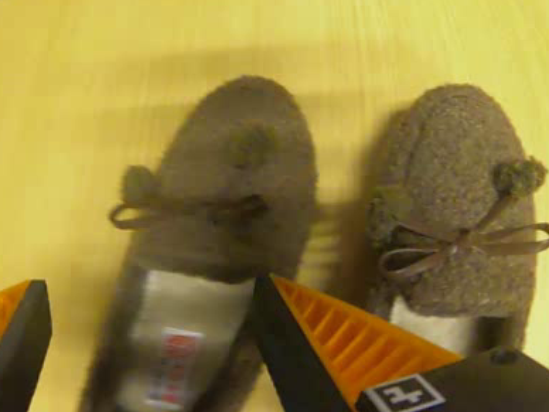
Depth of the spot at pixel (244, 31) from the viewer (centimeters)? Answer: about 30.3 cm
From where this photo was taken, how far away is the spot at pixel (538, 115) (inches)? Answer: about 10.3 in
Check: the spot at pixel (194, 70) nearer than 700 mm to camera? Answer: yes
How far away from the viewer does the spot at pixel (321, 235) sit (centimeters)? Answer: about 26.1 cm
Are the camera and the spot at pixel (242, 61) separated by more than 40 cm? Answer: no
